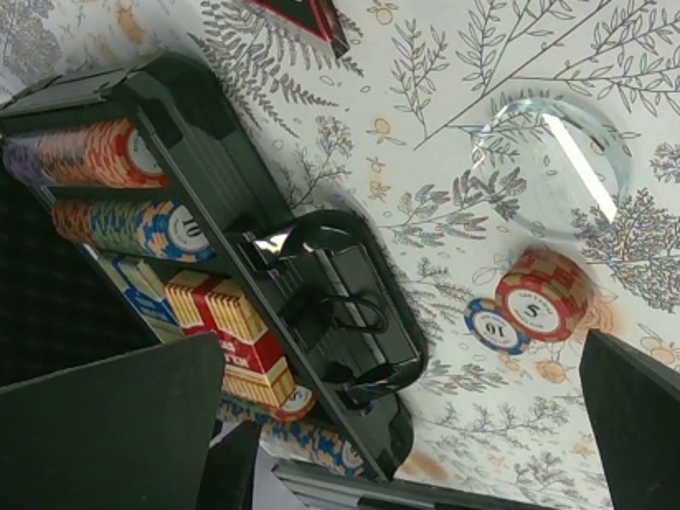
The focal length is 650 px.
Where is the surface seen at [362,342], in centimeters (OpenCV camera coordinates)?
(1.5, 5.8, 42.6)

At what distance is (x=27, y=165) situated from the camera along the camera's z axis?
1.420 feet

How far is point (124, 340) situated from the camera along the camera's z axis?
574mm

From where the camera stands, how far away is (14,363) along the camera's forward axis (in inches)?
21.01

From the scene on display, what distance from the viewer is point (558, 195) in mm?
253

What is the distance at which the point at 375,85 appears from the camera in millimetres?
287

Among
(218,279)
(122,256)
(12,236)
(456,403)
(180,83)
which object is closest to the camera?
(180,83)

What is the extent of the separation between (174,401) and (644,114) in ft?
0.591

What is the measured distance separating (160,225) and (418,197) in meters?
0.150

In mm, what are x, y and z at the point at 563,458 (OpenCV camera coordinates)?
(142, 129, 396)

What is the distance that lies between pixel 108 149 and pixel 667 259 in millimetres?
273

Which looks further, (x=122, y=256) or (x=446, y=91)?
(x=122, y=256)

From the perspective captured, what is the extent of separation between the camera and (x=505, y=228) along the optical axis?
0.962 feet

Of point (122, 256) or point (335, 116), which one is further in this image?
point (122, 256)

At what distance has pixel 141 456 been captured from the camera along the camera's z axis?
102mm

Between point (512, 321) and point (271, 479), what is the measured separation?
0.693m

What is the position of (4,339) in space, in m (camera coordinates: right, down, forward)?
(-0.258, 0.065, 0.525)

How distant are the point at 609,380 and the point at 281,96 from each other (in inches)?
9.80

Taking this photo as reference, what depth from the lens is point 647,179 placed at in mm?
228

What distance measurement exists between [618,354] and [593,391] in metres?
0.017

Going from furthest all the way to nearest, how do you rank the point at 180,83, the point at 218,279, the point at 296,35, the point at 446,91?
the point at 218,279
the point at 180,83
the point at 296,35
the point at 446,91

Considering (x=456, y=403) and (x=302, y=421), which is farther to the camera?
(x=302, y=421)

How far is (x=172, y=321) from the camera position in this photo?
0.492 meters
